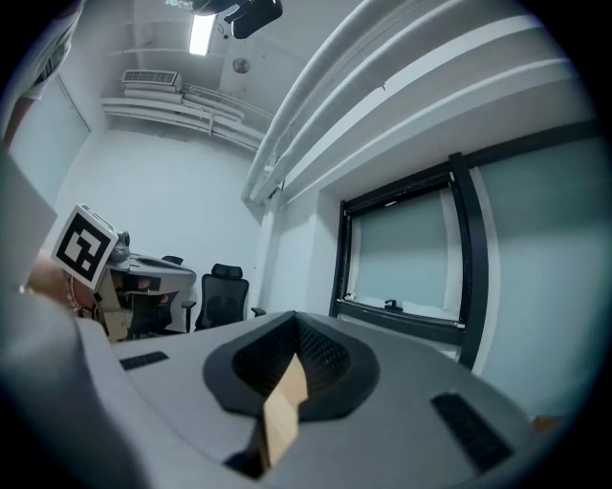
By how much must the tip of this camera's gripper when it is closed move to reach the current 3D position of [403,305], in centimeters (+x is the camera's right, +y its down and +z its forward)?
(61.3, 31.2, 61.8)

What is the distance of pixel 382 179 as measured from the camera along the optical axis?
86.7 cm

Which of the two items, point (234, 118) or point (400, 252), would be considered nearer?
point (400, 252)

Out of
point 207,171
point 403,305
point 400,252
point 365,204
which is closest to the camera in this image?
point 403,305

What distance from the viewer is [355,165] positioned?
0.825 m

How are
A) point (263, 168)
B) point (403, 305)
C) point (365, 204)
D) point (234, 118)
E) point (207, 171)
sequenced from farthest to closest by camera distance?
point (207, 171)
point (234, 118)
point (263, 168)
point (365, 204)
point (403, 305)

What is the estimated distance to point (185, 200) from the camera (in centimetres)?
148.4

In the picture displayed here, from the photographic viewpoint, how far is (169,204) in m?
1.377

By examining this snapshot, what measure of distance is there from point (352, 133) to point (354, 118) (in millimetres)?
93

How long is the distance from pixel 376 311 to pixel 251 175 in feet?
5.135

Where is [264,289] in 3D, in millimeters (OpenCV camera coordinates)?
(-485, 596, 1805)

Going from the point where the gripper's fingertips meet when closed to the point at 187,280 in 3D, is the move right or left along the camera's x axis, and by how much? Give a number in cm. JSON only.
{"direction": "left", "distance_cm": 17.3}

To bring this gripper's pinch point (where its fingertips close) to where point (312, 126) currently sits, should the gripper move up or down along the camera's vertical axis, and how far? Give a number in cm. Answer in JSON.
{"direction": "up", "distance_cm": 78.6}

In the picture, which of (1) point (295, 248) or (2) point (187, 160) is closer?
(1) point (295, 248)

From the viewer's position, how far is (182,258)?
1410 millimetres

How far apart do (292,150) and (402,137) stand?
74.1 cm

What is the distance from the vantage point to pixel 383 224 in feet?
3.152

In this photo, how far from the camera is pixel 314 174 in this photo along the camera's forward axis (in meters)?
1.245

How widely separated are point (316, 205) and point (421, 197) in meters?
0.753

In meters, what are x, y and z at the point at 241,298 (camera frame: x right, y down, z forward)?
(-0.650, 0.588, 1.446)

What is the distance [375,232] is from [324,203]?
0.462 m

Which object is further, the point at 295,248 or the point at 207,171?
the point at 207,171

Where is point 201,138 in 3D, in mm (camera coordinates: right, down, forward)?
(-1479, -1556, 1595)

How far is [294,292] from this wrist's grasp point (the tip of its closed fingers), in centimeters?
108.1

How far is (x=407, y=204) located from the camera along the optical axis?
0.816 metres

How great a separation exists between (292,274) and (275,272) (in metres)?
0.406

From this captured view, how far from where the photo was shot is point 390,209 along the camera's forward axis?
92.7cm
